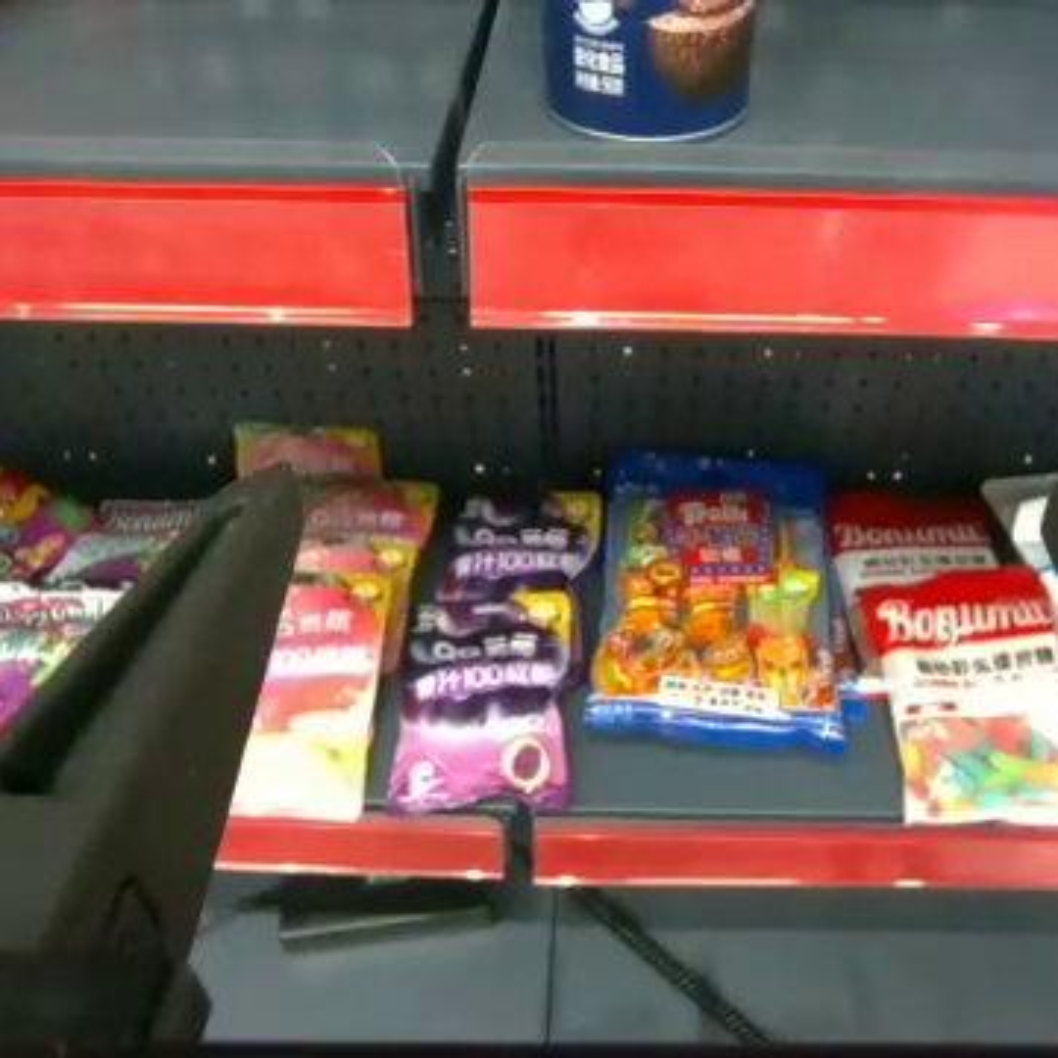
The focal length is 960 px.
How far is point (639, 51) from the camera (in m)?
0.269
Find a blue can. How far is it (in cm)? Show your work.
Location: (645, 57)
Endpoints: (548, 70), (747, 70)
Size in the image = 747 - 548 = 199 px
Physical size: about 5.9 cm
Depth = focal length * physical size / size in the image = 960 * 5.9 / 199 = 28.5 cm
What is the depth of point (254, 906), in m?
0.829
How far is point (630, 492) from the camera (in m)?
0.672
